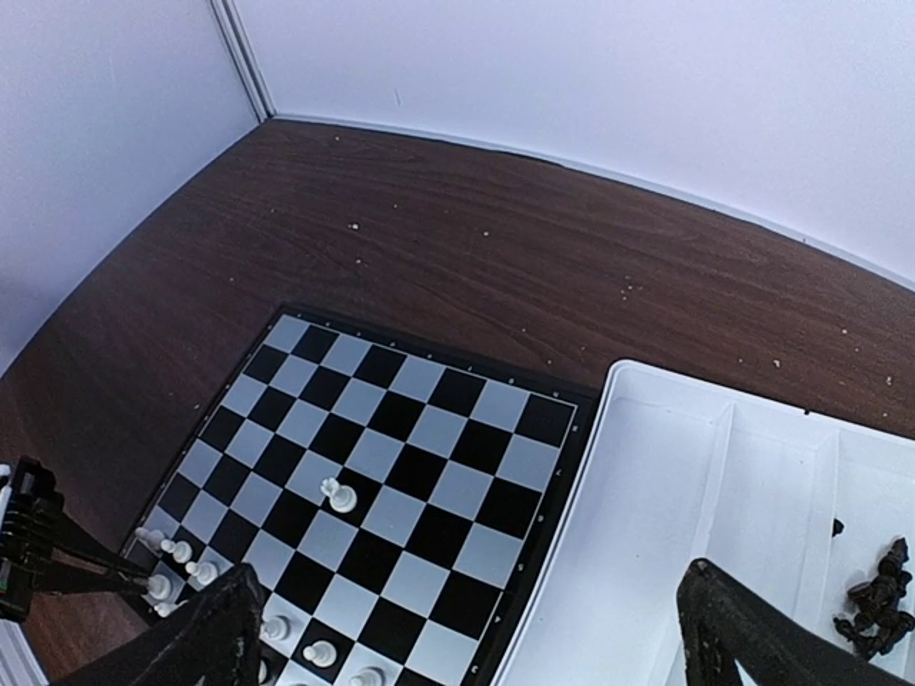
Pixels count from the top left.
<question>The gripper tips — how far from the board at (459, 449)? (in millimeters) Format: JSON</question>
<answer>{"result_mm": 213}</answer>
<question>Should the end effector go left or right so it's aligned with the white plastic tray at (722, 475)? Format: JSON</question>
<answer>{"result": "right"}</answer>
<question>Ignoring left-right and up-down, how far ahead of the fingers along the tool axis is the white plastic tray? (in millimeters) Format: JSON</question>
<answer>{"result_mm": 138}</answer>
